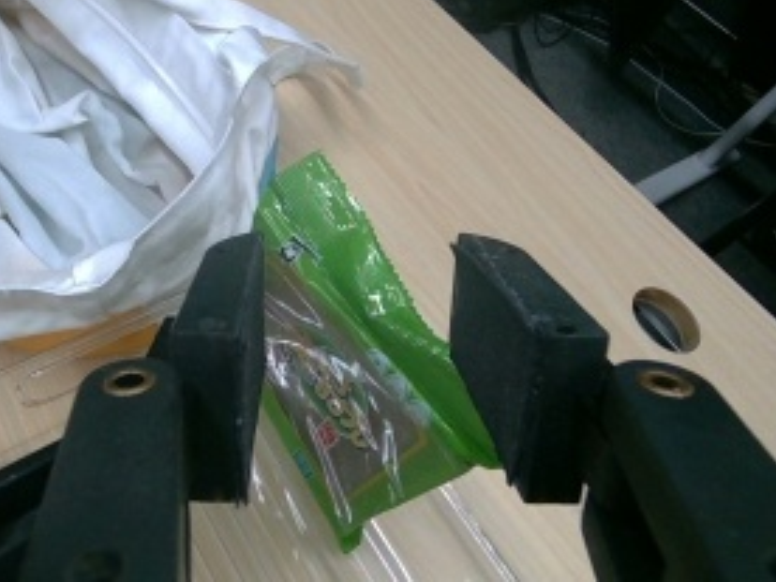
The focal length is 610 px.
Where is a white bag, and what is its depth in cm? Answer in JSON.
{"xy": [4, 164], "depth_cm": 32.9}
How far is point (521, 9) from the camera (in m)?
1.680
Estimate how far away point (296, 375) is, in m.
0.257
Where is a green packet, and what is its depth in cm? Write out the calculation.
Position in the image: (369, 409)
Edge pixels: (259, 207), (421, 493)
Apparent span = √((421 − 259)² + (493 − 207)²) = 329 px
Actual span ≈ 11.1 cm
Distance = focal length × actual span / apparent span = 610 × 11.1 / 329 = 20.6 cm
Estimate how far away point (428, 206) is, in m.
0.419
